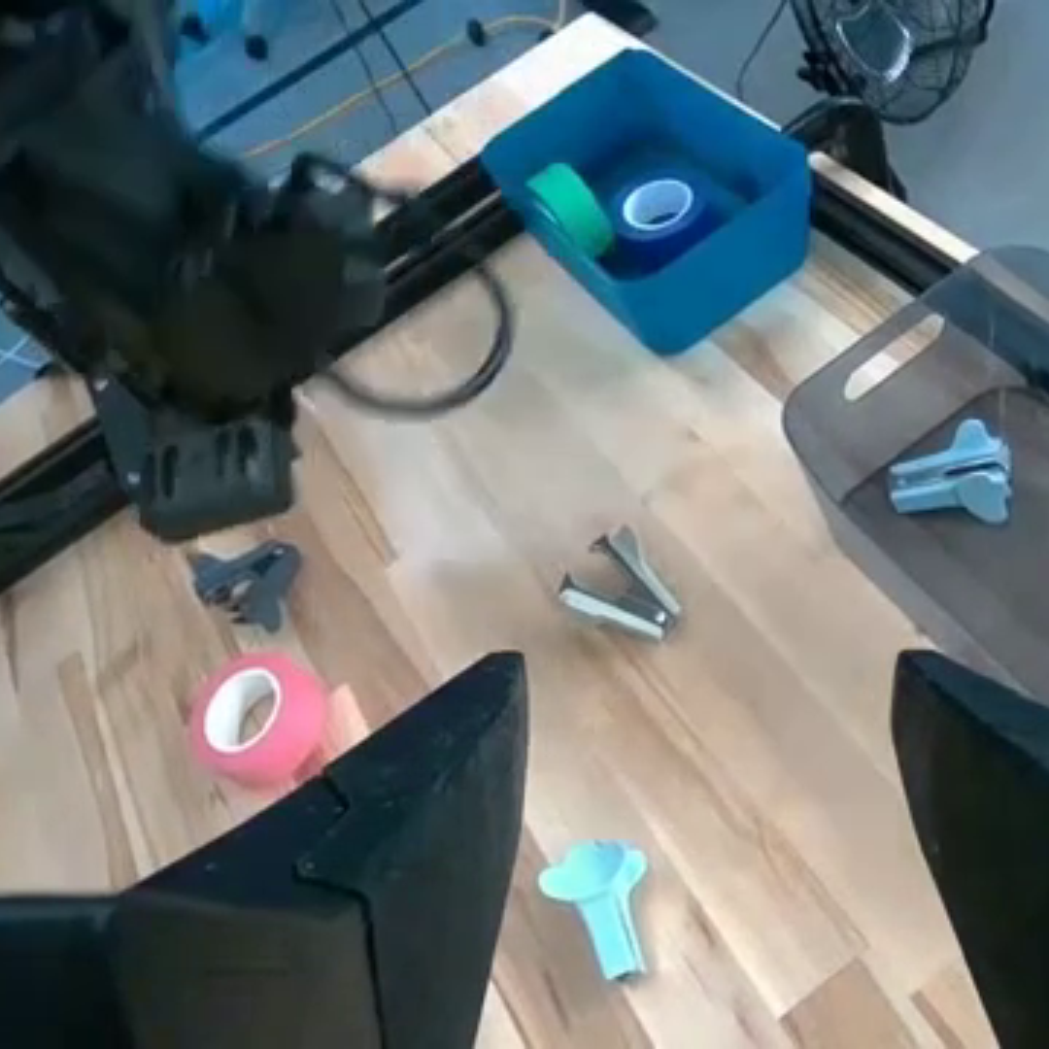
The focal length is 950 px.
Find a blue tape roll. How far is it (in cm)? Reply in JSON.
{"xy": [659, 205], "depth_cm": 57.7}
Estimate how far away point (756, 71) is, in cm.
202.8
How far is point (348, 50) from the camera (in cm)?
271.2
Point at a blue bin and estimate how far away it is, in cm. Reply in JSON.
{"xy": [633, 120], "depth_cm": 62.6}
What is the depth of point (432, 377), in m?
0.590
